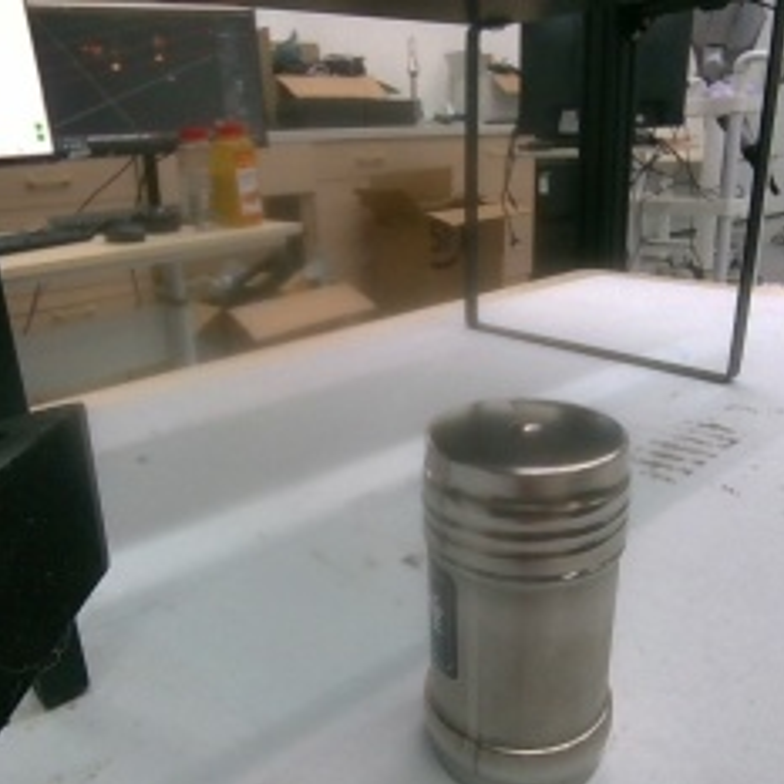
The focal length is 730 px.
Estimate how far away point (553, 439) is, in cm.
14.3
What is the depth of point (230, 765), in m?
0.17
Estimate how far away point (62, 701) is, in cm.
19.2
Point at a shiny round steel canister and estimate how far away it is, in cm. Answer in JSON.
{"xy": [523, 466], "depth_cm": 13.4}
